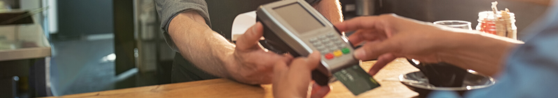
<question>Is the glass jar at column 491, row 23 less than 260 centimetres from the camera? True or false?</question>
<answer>true</answer>
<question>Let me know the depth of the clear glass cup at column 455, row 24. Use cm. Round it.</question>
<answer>106 centimetres</answer>
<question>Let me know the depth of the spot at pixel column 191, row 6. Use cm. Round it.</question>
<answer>111 centimetres</answer>
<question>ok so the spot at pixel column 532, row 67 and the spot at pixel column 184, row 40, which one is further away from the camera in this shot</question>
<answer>the spot at pixel column 184, row 40</answer>
